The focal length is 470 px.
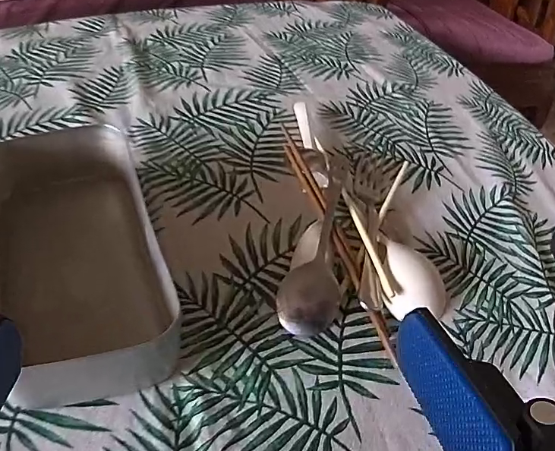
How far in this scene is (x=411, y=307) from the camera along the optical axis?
1.043 ft

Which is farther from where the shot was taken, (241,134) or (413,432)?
(241,134)

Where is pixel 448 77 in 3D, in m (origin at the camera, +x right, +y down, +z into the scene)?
(0.254, -0.207, 0.624)

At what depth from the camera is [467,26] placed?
3.492 feet

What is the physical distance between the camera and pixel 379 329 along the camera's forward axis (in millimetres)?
310

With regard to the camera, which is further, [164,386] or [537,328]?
[537,328]

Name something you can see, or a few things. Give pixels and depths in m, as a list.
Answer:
- tray [67,253]: 0.324 m

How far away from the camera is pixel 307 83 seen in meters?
0.551

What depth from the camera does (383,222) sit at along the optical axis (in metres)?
0.390

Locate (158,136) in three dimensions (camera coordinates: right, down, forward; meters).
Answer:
(-0.116, -0.087, 0.440)

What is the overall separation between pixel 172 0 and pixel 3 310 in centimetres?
95.2

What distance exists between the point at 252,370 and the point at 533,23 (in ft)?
4.749

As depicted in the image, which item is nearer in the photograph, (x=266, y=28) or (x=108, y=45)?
(x=108, y=45)

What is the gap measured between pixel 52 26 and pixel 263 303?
1.861 ft

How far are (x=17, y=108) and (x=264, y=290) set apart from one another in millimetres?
350

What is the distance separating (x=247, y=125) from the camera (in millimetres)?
471

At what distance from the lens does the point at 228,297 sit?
0.322 m

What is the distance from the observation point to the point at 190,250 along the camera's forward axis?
34.6 centimetres
